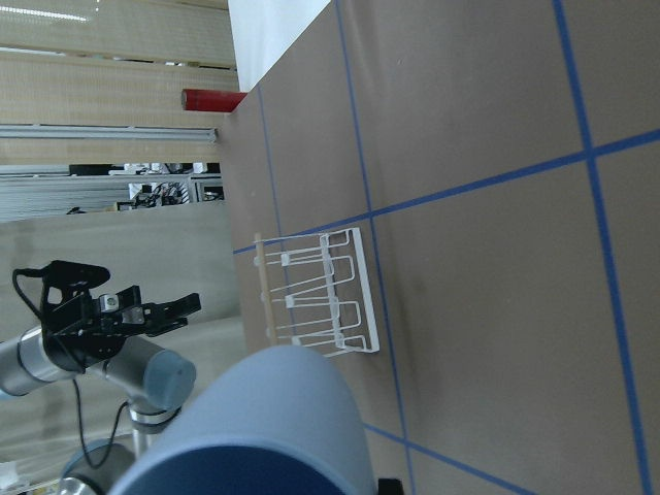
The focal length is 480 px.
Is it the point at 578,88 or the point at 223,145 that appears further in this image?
the point at 223,145

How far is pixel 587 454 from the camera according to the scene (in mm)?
487

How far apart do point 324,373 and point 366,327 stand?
0.67m

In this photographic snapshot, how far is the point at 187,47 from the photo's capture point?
5.278 feet

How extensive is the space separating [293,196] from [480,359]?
0.55 meters

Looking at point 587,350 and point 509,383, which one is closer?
point 587,350

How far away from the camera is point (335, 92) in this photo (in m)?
0.82

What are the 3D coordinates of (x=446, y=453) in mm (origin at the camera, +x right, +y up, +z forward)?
(170, -305, 700)

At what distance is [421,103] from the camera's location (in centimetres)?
65.0

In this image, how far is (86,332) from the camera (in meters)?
0.59

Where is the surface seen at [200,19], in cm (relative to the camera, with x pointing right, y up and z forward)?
(-44.4, 77.7, 162.8)

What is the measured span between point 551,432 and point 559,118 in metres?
0.34

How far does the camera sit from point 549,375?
1.710 feet

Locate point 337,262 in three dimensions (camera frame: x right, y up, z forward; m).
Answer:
(0.014, -0.031, 0.871)

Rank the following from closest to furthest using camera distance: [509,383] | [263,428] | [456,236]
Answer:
[263,428], [509,383], [456,236]

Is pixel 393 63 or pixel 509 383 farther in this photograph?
pixel 393 63

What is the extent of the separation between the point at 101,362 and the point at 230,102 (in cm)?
84.7

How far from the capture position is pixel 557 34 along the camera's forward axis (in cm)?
46.5

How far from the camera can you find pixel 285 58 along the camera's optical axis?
3.184ft

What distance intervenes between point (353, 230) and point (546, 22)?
16.91 inches

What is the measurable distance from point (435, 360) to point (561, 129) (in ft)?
1.20

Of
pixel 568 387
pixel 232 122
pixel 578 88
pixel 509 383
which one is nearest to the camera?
pixel 578 88

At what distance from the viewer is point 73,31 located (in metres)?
1.48
